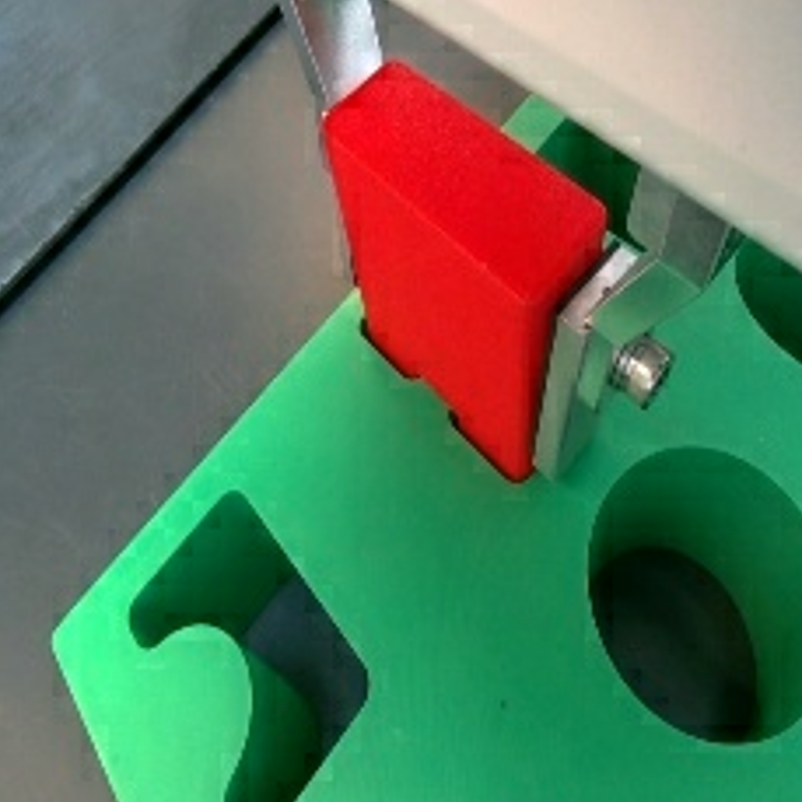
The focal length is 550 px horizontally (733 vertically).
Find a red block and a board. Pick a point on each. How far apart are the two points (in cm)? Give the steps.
Red block: pixel (446, 243), depth ~ 10.8 cm
Board: pixel (383, 663), depth ~ 12.8 cm
Offset across the image ~ 7.0 cm
Depth offset = 12.8 - 10.8 = 2.0 cm
Straight-line distance = sqrt(offset across the image**2 + depth offset**2) = sqrt(7.0**2 + 2.0**2) = 7.3 cm
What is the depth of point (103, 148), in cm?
29.6
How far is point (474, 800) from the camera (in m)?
0.11
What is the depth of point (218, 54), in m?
0.32
